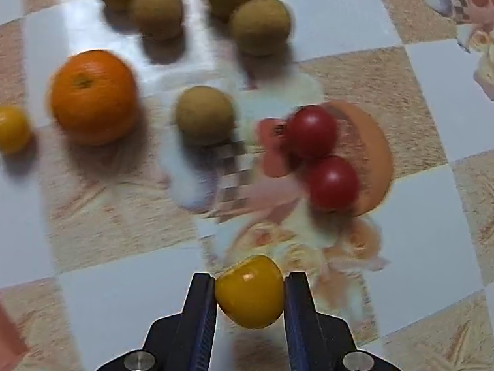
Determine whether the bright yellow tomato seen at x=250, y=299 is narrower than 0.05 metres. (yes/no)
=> yes
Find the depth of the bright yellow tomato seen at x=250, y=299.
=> About 11.7 centimetres.
